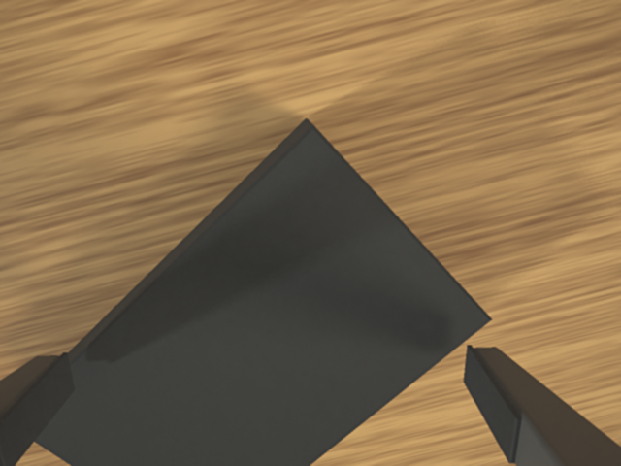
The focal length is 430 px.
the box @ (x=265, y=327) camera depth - 0.113 meters
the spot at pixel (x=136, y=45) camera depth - 0.121 meters
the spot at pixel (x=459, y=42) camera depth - 0.126 meters
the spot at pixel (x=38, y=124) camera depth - 0.125 meters
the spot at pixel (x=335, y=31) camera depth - 0.123 meters
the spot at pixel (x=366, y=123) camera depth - 0.131 meters
